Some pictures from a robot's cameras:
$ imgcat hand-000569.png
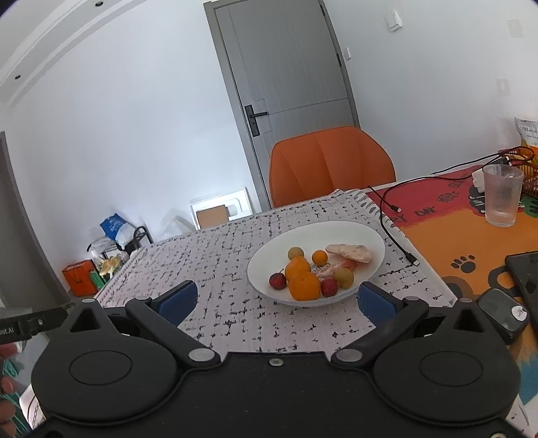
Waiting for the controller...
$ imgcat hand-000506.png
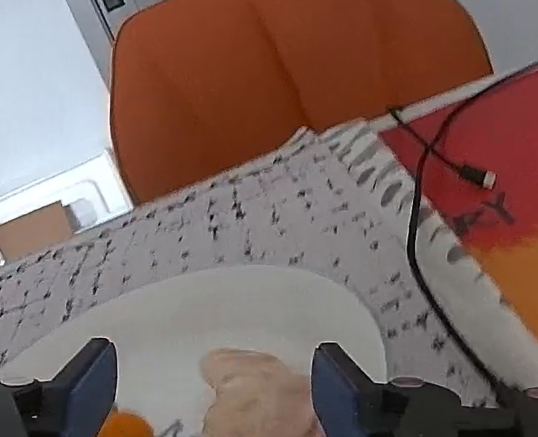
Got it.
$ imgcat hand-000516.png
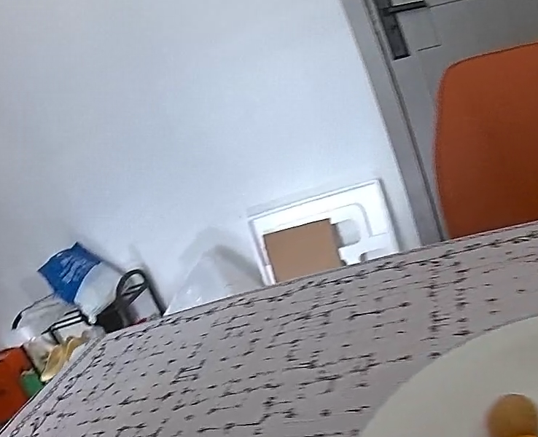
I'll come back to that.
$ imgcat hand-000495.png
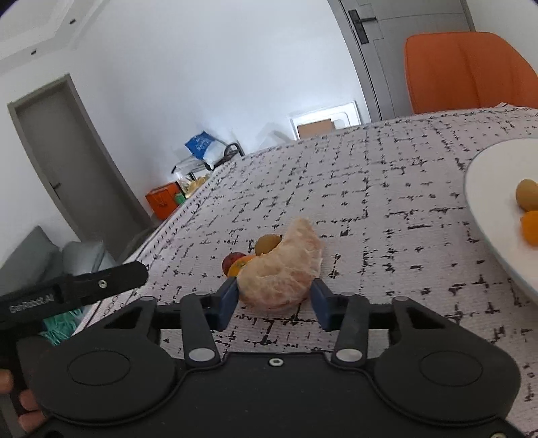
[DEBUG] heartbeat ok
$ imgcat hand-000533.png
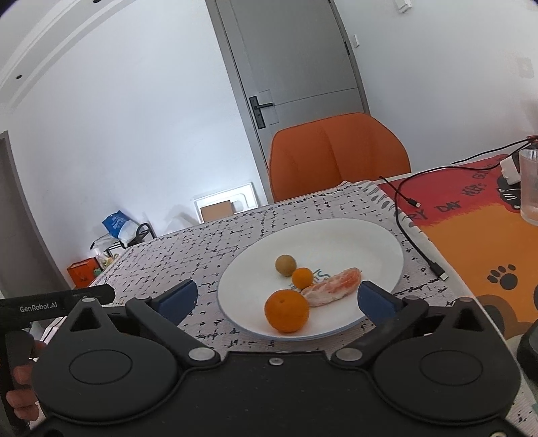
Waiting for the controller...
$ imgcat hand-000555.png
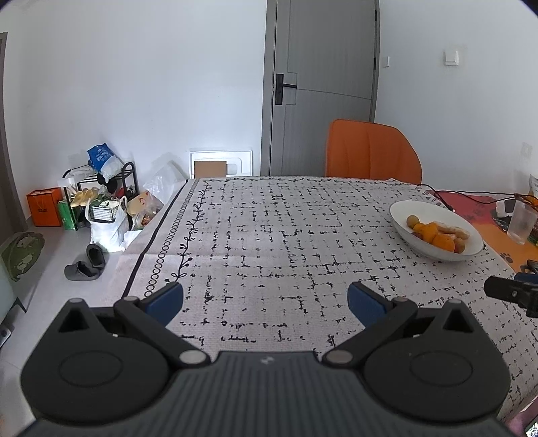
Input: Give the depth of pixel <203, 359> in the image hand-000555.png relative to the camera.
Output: ~0.058 m.
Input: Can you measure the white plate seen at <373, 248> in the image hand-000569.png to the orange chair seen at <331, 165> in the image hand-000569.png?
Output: ~0.633 m.
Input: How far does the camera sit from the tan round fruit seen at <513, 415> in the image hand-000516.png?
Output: ~0.213 m.
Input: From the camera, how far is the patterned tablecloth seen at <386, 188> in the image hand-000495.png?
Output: ~0.229 m.
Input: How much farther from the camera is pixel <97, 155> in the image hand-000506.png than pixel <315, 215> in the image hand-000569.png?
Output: 1.167 m.
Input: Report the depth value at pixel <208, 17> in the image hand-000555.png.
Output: ~1.279 m.
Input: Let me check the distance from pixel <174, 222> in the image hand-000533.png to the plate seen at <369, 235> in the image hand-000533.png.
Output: ~1.653 m.
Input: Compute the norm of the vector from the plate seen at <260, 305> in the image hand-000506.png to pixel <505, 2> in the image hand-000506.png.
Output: ~1.129 m.
